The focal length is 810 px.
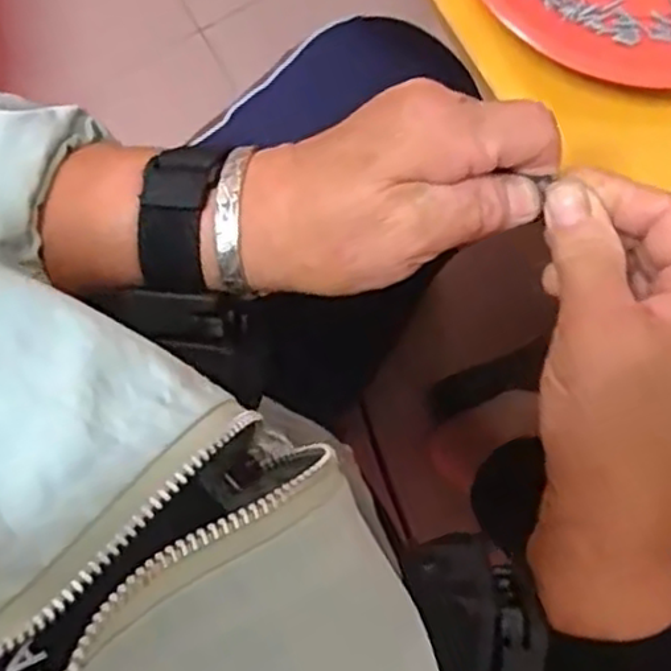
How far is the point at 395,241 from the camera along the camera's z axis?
10.25 inches

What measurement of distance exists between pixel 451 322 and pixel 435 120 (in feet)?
1.86

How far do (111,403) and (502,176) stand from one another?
0.508 ft

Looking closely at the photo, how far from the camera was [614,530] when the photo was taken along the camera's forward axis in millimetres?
253

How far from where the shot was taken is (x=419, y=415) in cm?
82.8

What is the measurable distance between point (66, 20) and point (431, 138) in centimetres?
88.6

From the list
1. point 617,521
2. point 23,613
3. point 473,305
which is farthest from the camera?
point 473,305

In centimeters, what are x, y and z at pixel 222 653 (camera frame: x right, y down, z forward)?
(-2.3, 6.7, 18.6)

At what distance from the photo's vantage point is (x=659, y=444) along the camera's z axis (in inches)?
9.75

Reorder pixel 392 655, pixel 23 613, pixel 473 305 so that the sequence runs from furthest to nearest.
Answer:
1. pixel 473 305
2. pixel 392 655
3. pixel 23 613

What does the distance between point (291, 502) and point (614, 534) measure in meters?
0.11

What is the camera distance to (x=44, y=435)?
0.650ft

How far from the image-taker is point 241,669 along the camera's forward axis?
0.612 ft

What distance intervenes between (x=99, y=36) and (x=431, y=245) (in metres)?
0.86

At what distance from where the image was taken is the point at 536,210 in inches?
11.20

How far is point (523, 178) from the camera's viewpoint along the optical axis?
283 millimetres

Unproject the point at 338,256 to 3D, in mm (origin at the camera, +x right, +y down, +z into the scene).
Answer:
(1, -26, 269)

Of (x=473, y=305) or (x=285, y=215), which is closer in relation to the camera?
(x=285, y=215)

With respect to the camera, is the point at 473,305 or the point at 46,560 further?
the point at 473,305

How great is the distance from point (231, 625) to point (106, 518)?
3.7 centimetres

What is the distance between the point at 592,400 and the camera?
25.2 centimetres

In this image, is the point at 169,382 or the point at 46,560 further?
the point at 169,382

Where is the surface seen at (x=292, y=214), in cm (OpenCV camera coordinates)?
(-1.4, -4.0, 26.8)
